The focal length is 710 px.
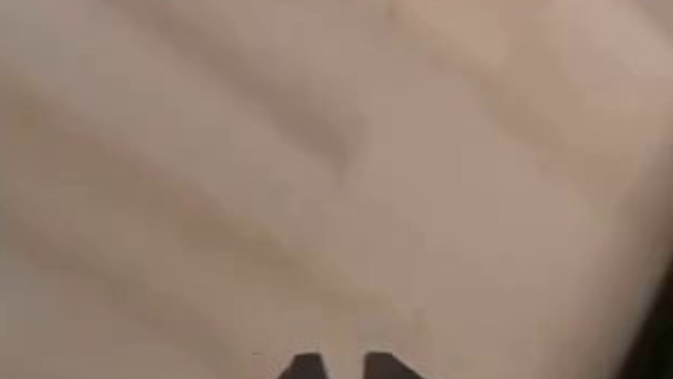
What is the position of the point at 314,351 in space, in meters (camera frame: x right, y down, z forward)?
(-0.005, 0.035, 0.149)

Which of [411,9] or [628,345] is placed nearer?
[411,9]

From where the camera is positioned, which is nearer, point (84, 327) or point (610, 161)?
point (84, 327)

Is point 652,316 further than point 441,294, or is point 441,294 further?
point 652,316

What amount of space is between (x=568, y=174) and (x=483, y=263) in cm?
3.2

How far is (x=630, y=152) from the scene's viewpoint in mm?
183

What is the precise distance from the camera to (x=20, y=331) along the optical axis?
12.6cm

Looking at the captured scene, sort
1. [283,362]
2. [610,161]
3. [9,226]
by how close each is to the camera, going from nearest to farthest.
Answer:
[9,226], [283,362], [610,161]

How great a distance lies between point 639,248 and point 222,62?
0.115 m

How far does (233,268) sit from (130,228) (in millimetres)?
22

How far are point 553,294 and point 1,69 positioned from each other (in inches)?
5.15

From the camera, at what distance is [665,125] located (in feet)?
0.615

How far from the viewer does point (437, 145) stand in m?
0.161

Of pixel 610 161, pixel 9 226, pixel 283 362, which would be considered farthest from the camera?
pixel 610 161

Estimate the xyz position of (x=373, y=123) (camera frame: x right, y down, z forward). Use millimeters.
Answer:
(8, -14, 155)

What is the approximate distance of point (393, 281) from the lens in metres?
0.156

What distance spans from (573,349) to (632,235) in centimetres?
3.3

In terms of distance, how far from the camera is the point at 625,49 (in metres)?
0.182

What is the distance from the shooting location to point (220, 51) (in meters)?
0.141

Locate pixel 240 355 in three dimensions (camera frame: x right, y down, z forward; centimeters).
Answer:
(-2.0, 3.4, 14.2)

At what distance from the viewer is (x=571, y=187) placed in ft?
0.576

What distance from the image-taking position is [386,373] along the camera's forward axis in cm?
9.6

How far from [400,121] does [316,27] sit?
27mm
